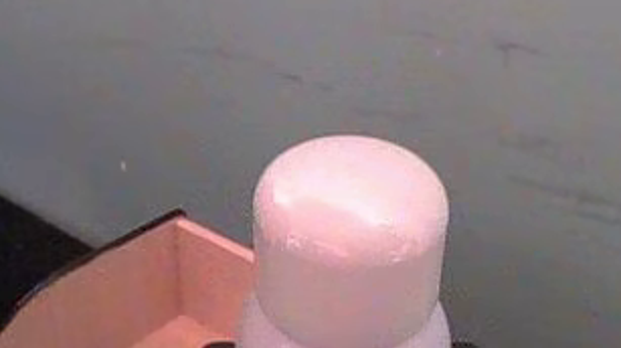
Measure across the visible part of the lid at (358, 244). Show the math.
True span ≈ 3.1 cm
Endpoints: (255, 244), (444, 244)
Span in pixels = 444 − 255 = 189 px
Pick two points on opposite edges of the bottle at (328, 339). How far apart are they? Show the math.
True span ≈ 3.8 cm
Endpoints: (237, 341), (447, 338)
Span in pixels = √((447 − 237)² + (341 − 338)²) = 210 px
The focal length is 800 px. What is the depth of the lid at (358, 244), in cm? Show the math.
Distance from the camera = focal length × true span ÷ span in pixels = 800 × 3.1 ÷ 189 = 13.1 cm
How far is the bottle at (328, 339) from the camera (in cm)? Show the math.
Distance from the camera = focal length × true span ÷ span in pixels = 800 × 3.8 ÷ 210 = 14.5 cm
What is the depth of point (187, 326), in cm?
38.3
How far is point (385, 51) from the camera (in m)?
0.379
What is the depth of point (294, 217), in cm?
12.9
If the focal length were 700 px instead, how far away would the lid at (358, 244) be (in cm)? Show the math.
Distance from the camera = focal length × true span ÷ span in pixels = 700 × 3.1 ÷ 189 = 11.5 cm
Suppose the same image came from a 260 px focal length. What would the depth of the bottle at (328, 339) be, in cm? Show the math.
Distance from the camera = focal length × true span ÷ span in pixels = 260 × 3.8 ÷ 210 = 4.7 cm
